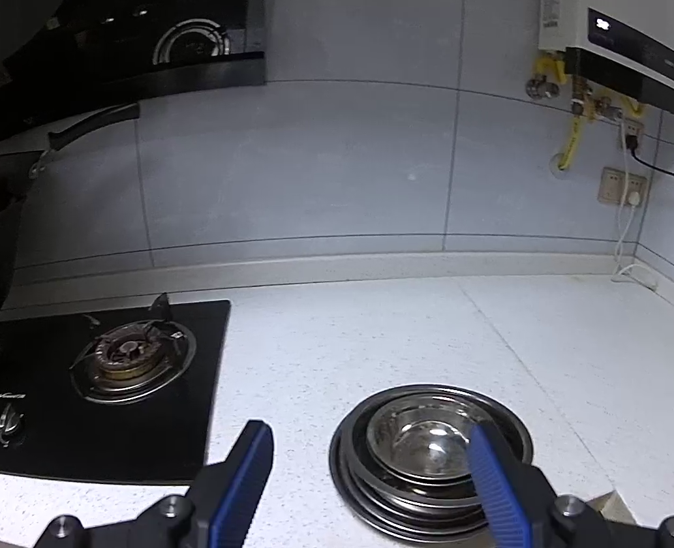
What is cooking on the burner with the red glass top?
The stove's glass top is black, not red, and nothing is on the visible burner.
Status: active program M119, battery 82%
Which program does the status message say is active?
M119
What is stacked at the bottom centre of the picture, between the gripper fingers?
Round metal bowls or basins
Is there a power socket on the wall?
Yes, on the right.
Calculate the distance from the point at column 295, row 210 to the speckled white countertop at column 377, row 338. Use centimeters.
28.6 cm
